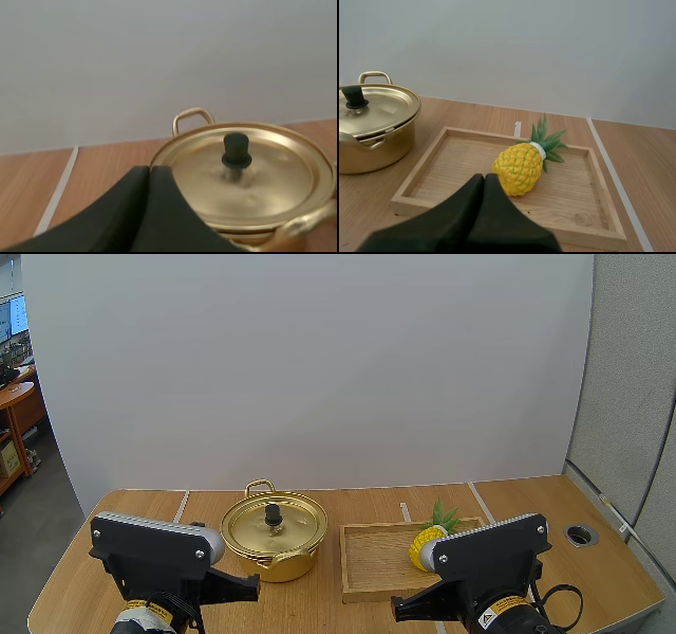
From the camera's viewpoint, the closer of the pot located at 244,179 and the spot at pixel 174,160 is the pot located at 244,179.
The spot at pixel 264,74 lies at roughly 46.6 centimetres from the camera.
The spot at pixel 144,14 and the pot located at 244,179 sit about 26.6 centimetres from each other.
